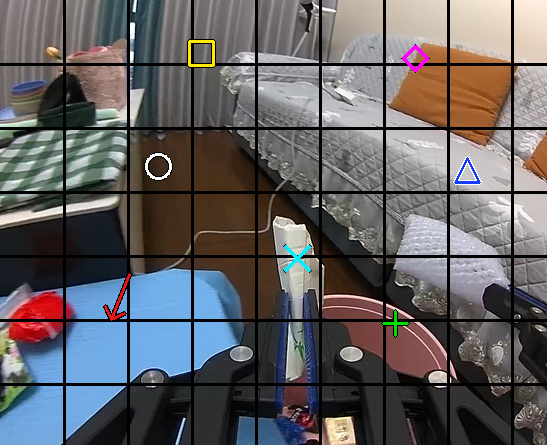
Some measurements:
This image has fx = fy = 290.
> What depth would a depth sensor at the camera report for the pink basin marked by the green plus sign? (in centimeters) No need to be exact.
35 cm
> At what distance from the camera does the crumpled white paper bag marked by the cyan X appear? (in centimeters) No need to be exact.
13 cm
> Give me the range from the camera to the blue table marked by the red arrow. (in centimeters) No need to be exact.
26 cm
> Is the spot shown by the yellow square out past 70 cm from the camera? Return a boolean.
True
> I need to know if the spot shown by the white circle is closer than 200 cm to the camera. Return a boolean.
True
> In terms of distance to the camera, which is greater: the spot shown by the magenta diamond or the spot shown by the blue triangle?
The spot shown by the magenta diamond
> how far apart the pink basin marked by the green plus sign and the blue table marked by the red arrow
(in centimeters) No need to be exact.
35 cm
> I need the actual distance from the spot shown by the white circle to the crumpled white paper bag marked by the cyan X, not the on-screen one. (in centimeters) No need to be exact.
144 cm
